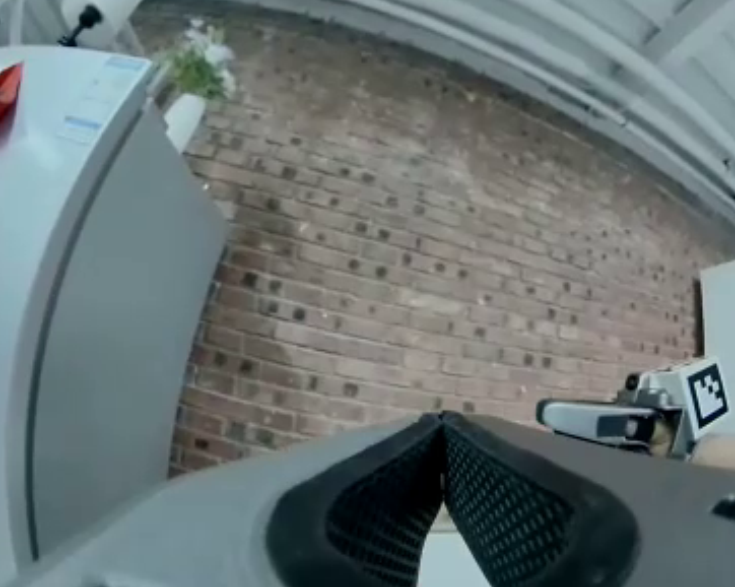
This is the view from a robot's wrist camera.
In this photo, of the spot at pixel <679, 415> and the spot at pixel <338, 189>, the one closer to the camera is the spot at pixel <679, 415>.
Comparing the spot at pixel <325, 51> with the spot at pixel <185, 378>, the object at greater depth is the spot at pixel <325, 51>.
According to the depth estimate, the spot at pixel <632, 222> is 108.9 centimeters from the camera.
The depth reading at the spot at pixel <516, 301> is 95.2 centimeters.
